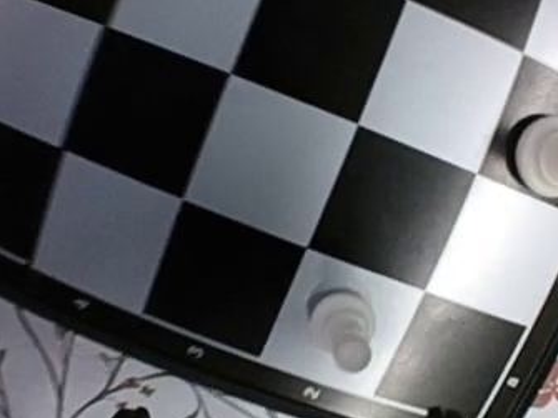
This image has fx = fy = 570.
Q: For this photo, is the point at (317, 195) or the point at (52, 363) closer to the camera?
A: the point at (317, 195)
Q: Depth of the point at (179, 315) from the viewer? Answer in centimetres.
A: 13.9 cm
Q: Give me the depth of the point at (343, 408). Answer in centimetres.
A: 14.5 cm
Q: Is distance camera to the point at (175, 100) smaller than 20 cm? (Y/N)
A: Y
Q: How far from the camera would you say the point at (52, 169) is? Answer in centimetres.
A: 13.2 cm
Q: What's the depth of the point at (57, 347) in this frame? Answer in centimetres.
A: 16.0 cm
